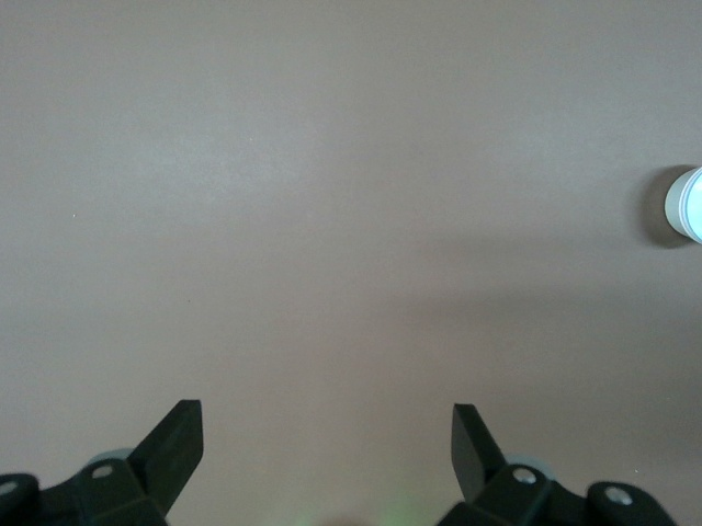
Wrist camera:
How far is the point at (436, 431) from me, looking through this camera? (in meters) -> Around 0.667 meters.
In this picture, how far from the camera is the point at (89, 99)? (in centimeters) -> Around 59.7 centimeters.
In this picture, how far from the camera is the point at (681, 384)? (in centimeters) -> Around 64.9 centimeters.
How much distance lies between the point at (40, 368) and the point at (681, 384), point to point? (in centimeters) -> Around 99.5 centimeters.
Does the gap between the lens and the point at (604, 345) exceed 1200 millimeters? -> No.
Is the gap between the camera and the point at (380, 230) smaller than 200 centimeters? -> Yes.
